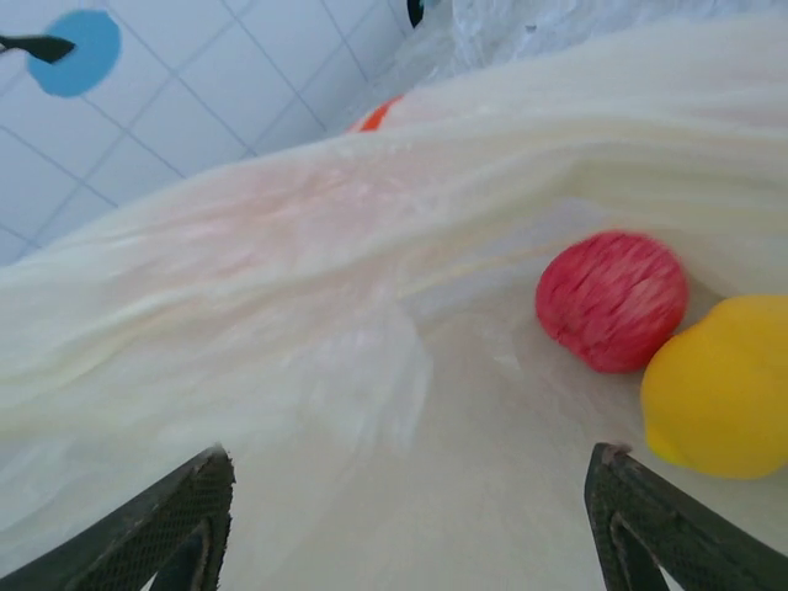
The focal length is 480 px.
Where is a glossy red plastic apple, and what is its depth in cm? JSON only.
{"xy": [612, 299], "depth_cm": 21.5}
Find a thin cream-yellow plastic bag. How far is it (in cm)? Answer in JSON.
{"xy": [371, 245], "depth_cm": 36.0}
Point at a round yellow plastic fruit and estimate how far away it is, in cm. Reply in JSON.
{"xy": [719, 389], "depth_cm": 18.0}
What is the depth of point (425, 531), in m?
0.263
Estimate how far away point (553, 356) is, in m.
0.278
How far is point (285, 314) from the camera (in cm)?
36.3
